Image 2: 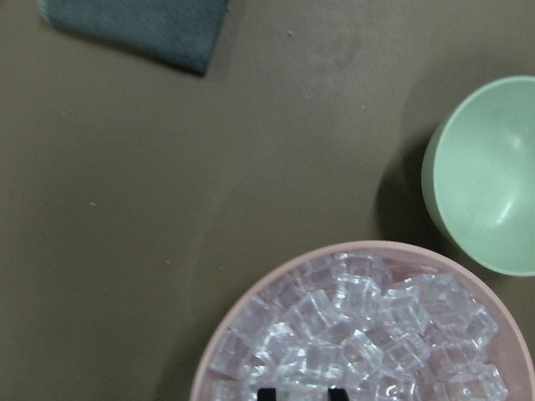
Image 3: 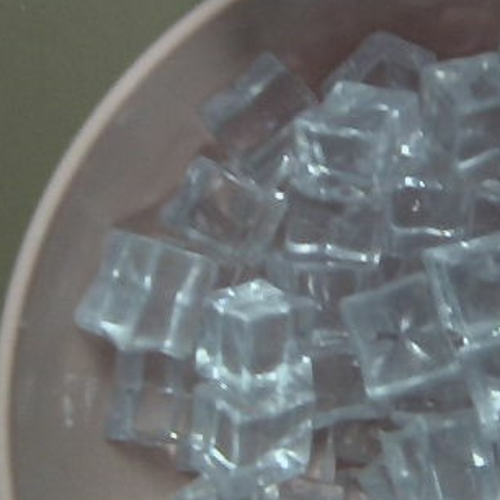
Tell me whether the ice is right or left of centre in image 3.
Left
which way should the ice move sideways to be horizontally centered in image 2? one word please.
Left
